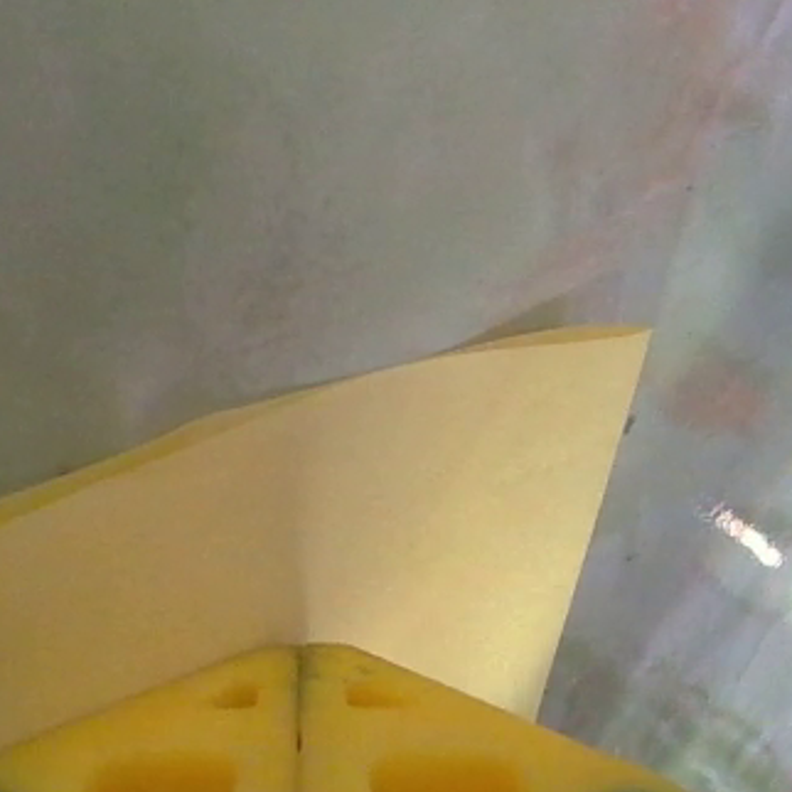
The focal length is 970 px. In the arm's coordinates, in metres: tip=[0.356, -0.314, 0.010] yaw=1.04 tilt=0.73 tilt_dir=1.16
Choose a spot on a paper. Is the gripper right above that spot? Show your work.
Paper: at (242, 557)
Where the gripper would land: (298, 633)
Offset right in the picture ~ -0.009 m
Offset up in the picture ~ 0.016 m
Picture right, in the arm's axes = (cos(yaw), sin(yaw)) = (cos(1.04), sin(1.04)) = (0.506, 0.862)
Picture up, in the arm's axes = (-sin(yaw), cos(yaw)) = (-0.862, 0.506)
Move = offset right * picture right + offset up * picture up = -0.009 * (0.506, 0.862) + 0.016 * (-0.862, 0.506) = (-0.018, 0.000) m
New position = tip + move = (0.356, -0.314) + (-0.018, 0.000) = (0.338, -0.314) m
Distance to move = sqrt((-0.018)**2 + 0.000**2) = 0.018 m
Lined up (within 0.02 m)? 0.018 < 0.02, so yes
